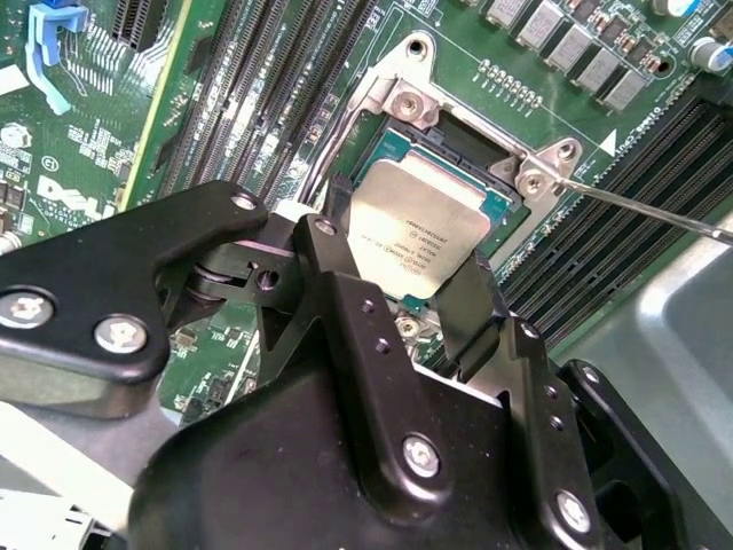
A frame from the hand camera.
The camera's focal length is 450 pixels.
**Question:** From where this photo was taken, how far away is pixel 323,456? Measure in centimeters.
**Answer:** 6 centimeters

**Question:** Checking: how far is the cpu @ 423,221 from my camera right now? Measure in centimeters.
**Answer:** 14 centimeters

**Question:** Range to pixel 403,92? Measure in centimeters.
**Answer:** 13 centimeters

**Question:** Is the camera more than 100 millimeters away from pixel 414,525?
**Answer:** no

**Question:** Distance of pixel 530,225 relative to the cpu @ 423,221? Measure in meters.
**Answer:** 0.04 meters

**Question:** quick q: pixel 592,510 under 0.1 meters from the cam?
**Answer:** yes

